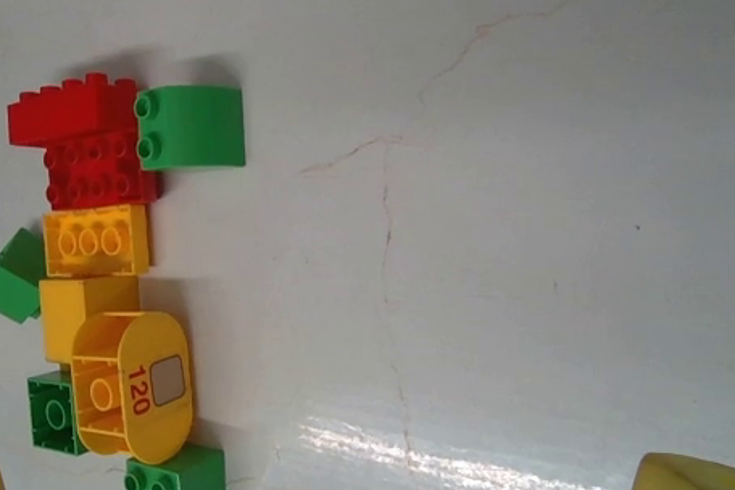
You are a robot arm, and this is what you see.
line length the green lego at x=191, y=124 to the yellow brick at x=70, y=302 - 3.9 inches
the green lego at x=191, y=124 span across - 1.6 inches
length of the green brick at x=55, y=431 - 1.4 inches
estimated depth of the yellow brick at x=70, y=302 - 11.0 inches
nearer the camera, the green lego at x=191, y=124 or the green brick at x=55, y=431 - The green lego
